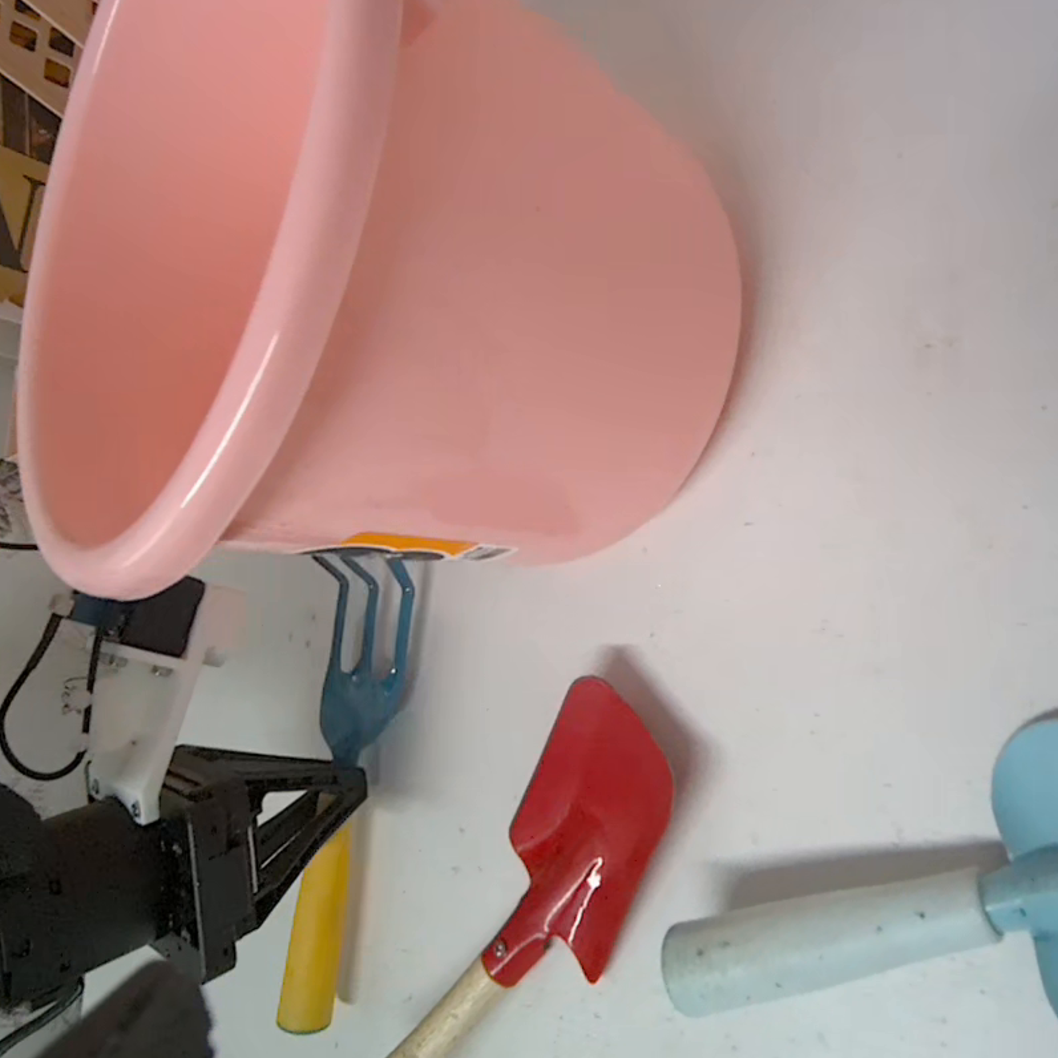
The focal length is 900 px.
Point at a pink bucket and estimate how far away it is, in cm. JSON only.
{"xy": [382, 318], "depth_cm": 20.9}
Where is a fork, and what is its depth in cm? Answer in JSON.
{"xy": [363, 694], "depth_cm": 45.6}
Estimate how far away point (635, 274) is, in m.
0.273
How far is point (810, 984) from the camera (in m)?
0.255
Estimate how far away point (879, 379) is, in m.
0.289
